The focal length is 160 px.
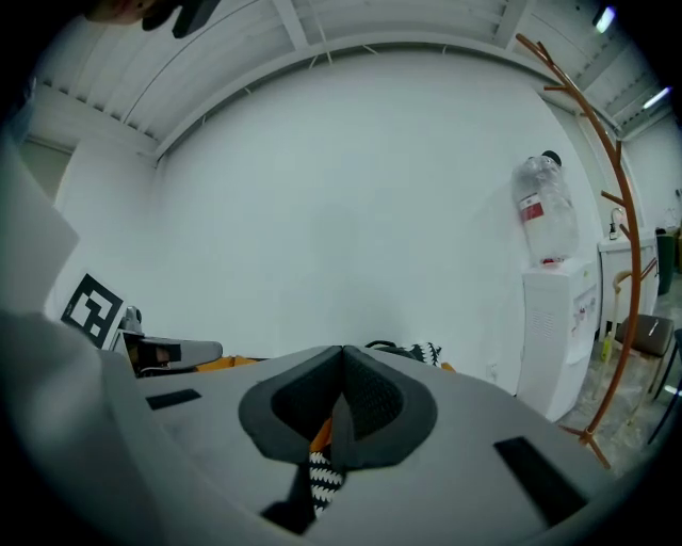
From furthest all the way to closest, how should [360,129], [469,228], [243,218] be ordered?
[243,218] → [360,129] → [469,228]

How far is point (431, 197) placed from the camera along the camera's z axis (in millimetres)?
641

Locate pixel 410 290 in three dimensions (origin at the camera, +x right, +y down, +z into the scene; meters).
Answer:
(0.295, 0.088, 0.657)

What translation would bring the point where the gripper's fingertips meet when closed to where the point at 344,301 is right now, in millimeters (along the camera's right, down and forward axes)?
(20, 86, 604)

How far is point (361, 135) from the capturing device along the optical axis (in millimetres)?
703

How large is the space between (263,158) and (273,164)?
108 mm

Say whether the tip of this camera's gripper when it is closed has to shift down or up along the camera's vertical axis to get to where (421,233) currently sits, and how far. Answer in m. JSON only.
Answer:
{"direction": "up", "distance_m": 0.214}

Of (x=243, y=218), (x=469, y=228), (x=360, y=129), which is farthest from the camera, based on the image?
(x=243, y=218)

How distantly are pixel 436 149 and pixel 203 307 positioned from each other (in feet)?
5.530

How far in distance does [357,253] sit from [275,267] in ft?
1.360

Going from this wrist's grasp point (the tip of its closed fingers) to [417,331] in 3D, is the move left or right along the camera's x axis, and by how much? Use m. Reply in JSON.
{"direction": "right", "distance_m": 0.338}

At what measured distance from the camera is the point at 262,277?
0.793 meters

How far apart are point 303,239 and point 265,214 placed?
0.273 metres

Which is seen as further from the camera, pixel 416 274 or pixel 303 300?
pixel 303 300

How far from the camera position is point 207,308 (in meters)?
0.883

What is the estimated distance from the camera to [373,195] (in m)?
0.691

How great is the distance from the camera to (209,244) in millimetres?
883

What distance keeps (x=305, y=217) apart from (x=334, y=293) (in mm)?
393

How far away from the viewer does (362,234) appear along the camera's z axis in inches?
27.53

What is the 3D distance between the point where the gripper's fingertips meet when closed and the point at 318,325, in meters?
0.669

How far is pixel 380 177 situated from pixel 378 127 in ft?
1.079

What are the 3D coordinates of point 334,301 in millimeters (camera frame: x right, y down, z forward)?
(-35, 141, 720)

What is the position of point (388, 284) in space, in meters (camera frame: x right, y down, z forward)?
(0.200, 0.060, 0.676)

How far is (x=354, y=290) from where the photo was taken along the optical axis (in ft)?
2.308

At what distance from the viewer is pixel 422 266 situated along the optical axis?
0.649 m

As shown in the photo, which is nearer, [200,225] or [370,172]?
[370,172]
